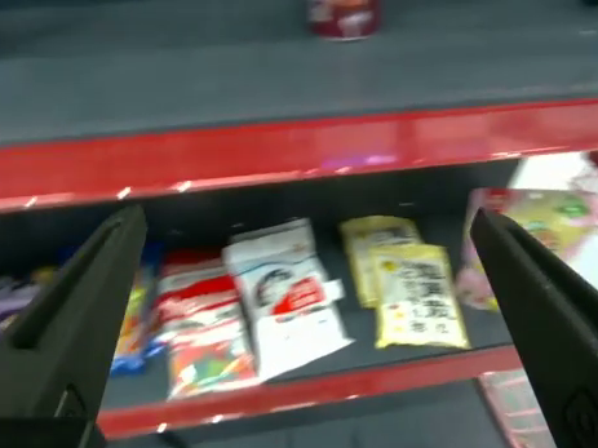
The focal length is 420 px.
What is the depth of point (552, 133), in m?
0.32
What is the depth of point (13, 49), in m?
0.40
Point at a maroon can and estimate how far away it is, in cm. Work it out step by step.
Location: (345, 20)
Endpoints: (309, 20), (379, 20)
Apparent span = 379 - 309 = 70 px
Real span ≈ 6.5 cm
Distance = focal length · real span / apparent span = 420 · 6.5 / 70 = 39.0 cm
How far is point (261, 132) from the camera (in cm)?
29.1
